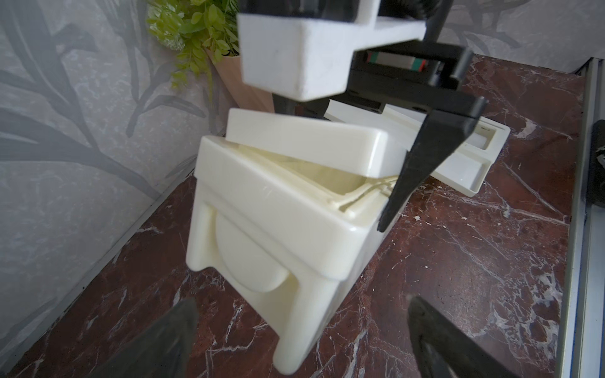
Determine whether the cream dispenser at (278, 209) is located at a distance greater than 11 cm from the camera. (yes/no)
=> No
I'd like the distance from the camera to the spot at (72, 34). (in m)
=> Approximately 0.302 m
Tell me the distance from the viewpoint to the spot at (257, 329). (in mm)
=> Approximately 346 mm
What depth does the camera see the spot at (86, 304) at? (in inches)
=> Approximately 15.6 in
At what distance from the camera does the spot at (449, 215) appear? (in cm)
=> Approximately 39.5 cm
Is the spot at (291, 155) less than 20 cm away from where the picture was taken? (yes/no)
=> Yes
